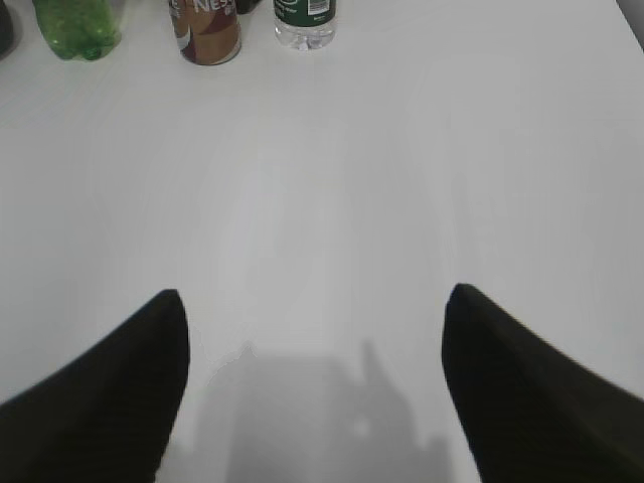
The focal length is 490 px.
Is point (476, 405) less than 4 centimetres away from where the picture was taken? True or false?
false

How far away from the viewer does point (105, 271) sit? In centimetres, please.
Maybe 29 centimetres.

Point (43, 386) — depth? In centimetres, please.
Its depth is about 8 centimetres.

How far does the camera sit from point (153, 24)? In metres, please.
Roughly 0.43 metres from the viewpoint.

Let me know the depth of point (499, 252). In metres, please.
It's about 0.30 metres away.

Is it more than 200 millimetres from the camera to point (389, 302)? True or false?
true

